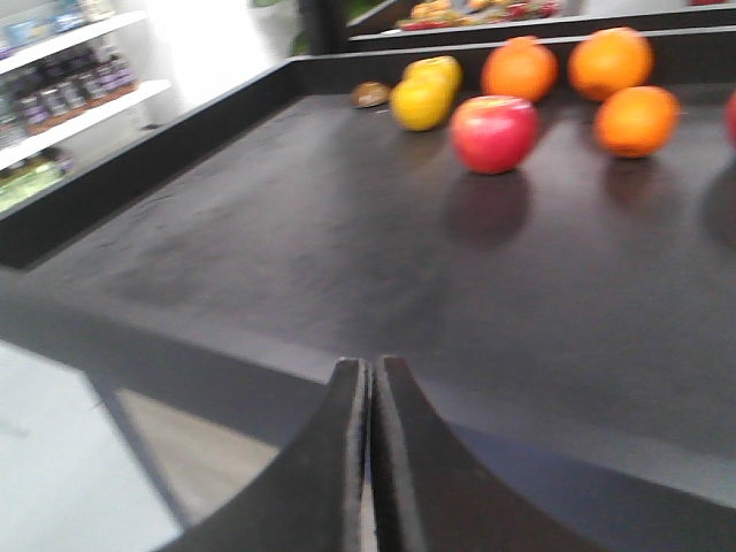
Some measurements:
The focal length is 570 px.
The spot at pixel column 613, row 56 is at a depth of 29 inches.
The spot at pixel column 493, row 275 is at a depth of 21 inches.
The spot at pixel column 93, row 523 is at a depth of 48 inches.
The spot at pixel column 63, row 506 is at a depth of 50 inches.
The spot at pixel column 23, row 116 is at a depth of 91 inches.
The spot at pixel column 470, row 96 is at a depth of 37 inches.
